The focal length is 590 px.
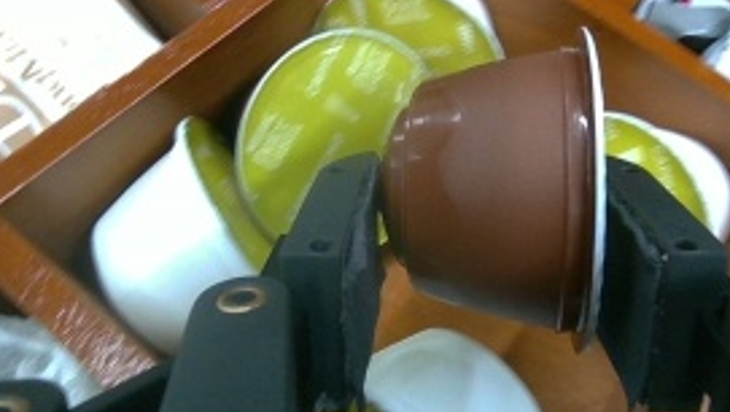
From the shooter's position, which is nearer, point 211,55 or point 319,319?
point 319,319

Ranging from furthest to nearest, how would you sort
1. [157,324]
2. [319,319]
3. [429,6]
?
[429,6]
[157,324]
[319,319]

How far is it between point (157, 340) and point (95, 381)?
0.058 ft

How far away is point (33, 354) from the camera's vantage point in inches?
4.43

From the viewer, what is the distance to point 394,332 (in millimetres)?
151

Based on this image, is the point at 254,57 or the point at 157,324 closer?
the point at 157,324

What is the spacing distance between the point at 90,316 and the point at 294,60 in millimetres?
62

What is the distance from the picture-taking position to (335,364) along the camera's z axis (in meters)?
0.075

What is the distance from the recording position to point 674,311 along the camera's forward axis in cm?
6.9

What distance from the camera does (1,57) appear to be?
136 mm

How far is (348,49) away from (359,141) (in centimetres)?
2.1

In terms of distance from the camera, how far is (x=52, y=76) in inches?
5.42

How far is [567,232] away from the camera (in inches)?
3.08

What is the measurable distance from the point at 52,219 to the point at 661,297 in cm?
10.9

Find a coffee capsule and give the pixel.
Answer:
[499,195]

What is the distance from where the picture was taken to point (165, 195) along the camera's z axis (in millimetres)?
116

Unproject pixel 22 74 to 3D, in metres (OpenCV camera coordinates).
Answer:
(-0.076, -0.030, 0.136)

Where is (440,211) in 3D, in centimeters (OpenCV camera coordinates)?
(1.1, 0.1, 8.6)
